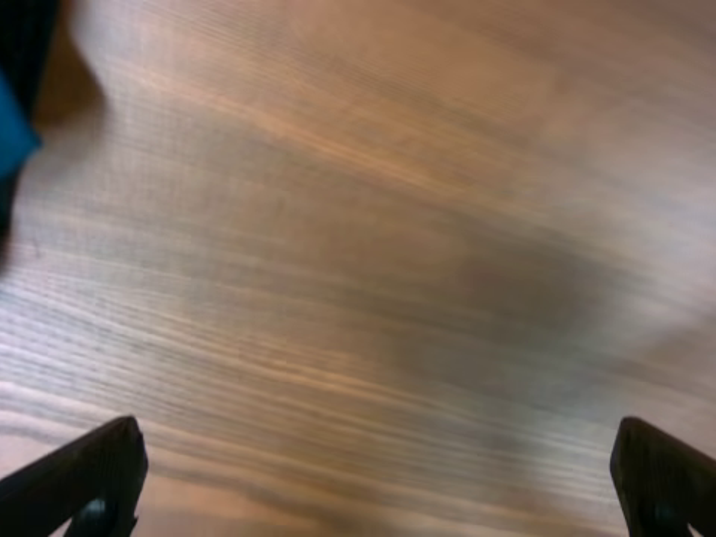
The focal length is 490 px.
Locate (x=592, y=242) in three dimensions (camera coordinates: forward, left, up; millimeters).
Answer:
(333, -166, 18)

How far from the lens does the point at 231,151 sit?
0.284 meters

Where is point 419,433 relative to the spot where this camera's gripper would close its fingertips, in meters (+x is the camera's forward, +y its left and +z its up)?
(0.267, -0.043, -0.090)

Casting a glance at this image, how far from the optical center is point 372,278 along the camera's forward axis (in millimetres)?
319

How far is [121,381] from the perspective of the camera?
0.317m

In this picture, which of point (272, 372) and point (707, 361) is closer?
point (272, 372)

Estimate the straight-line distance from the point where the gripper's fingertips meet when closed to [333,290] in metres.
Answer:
0.225

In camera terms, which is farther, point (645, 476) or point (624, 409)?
point (624, 409)

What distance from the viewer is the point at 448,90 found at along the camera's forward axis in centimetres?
28.9

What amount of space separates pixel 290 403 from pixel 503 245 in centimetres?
18.3

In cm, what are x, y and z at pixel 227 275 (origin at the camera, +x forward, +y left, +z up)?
(30.5, 8.1, -0.4)

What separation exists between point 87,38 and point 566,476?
45.5 centimetres

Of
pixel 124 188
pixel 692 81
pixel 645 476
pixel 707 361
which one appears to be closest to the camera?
pixel 645 476

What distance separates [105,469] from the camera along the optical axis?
84mm

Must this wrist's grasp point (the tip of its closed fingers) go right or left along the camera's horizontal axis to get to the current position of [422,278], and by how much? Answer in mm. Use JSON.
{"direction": "right", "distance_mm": 40}

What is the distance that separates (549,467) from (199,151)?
357 mm

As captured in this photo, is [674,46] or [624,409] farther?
[624,409]

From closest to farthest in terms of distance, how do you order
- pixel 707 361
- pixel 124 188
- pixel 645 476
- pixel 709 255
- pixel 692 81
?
pixel 645 476 < pixel 124 188 < pixel 692 81 < pixel 709 255 < pixel 707 361

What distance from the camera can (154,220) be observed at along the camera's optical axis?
290 millimetres

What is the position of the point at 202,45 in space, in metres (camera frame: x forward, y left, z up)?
(0.266, 0.084, 0.121)

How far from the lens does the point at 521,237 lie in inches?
12.79

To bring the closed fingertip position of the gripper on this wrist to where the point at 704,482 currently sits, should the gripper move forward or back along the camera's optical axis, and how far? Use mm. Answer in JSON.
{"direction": "back", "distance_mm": 28}

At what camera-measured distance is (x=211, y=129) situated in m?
0.279

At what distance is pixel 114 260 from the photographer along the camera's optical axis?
29.4 cm

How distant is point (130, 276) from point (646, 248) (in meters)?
0.350

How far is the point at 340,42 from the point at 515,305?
8.15 inches

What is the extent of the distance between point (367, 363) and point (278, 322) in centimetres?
6.9
